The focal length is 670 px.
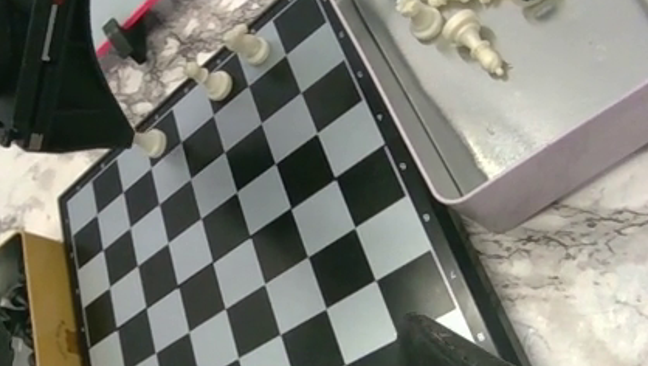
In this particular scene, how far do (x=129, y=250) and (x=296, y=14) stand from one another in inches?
7.59

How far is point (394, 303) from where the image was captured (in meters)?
0.330

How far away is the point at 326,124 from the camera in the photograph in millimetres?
389

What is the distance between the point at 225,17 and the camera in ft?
1.627

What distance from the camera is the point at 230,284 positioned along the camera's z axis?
394 mm

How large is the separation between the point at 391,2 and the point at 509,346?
0.688 ft

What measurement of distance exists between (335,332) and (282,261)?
0.179 ft

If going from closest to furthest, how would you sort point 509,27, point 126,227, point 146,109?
point 509,27 → point 126,227 → point 146,109

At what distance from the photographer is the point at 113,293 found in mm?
452

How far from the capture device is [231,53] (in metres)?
0.453

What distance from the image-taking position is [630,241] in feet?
0.978

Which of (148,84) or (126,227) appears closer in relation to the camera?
(126,227)

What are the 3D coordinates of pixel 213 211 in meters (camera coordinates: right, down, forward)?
(-0.070, 0.018, 0.419)

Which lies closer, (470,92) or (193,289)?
(470,92)

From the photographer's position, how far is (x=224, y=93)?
1.450 ft

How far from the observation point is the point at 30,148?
1.097 feet

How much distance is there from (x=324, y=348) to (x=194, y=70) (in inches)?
7.65

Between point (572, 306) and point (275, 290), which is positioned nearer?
point (572, 306)

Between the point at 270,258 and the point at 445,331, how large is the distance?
10.19 inches

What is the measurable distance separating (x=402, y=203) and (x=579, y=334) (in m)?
0.100

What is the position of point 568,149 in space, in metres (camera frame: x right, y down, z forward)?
(0.095, -0.012, 0.283)

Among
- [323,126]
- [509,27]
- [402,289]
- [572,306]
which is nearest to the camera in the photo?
[572,306]

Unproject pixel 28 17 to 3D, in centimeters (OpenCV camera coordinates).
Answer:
(-14.4, -8.1, 31.8)
